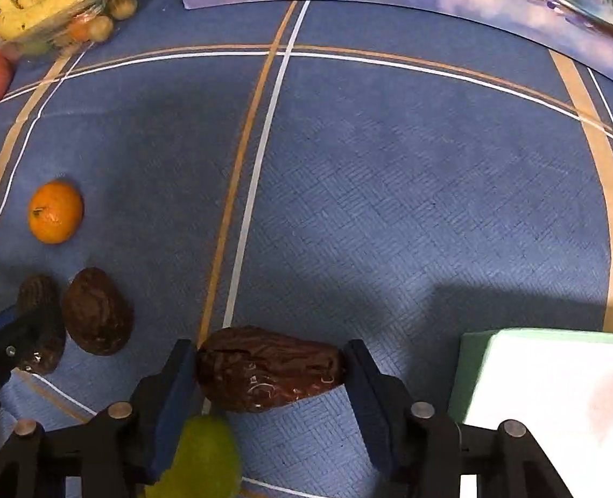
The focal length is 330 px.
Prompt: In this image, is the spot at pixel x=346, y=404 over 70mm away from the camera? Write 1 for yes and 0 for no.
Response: 1

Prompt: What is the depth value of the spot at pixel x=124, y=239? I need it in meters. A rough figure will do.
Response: The camera is 0.15m from the spot at pixel x=124, y=239.

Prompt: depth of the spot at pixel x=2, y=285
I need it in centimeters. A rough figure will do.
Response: It's about 15cm away.

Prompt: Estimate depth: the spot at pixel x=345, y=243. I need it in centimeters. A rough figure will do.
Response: Roughly 14cm.

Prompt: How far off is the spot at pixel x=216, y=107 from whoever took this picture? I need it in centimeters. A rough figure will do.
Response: It's roughly 16cm from the lens.

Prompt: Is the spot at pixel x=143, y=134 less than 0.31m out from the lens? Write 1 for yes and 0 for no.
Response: 1

